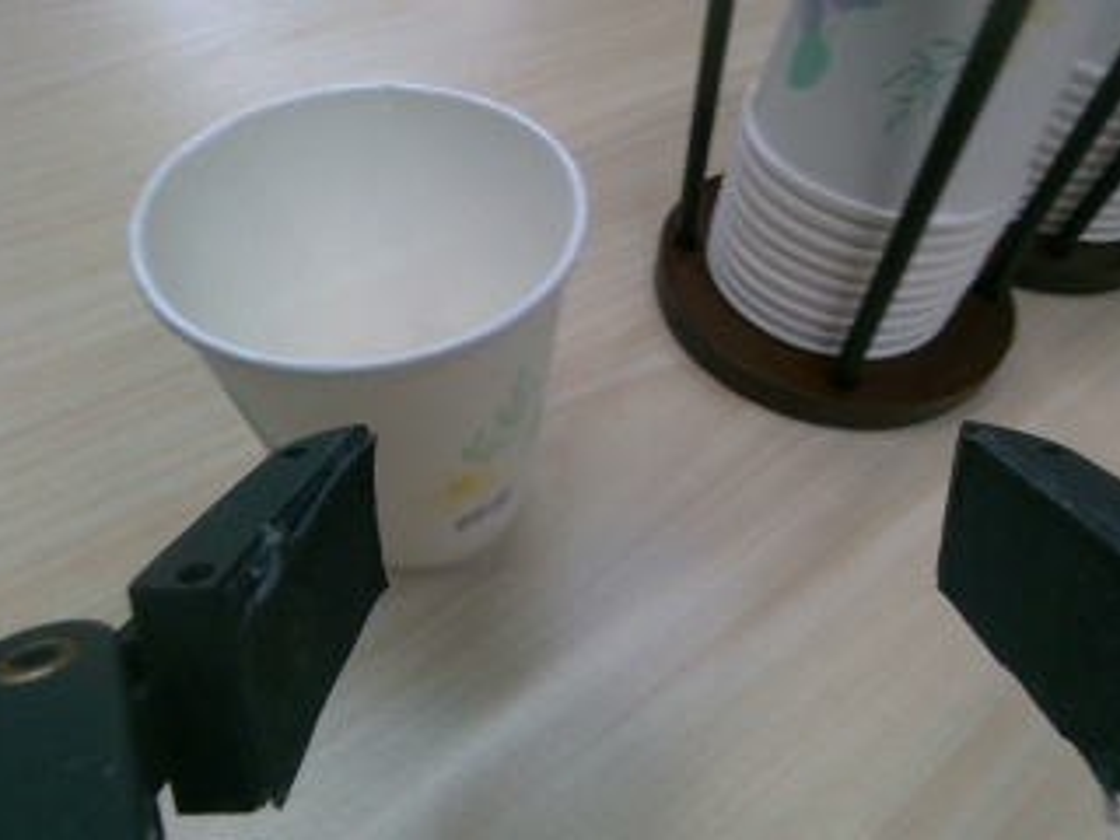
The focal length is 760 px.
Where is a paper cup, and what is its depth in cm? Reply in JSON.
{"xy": [376, 316], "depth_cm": 17.2}
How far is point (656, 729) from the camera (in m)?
0.154
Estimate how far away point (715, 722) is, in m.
0.156
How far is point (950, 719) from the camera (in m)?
0.160
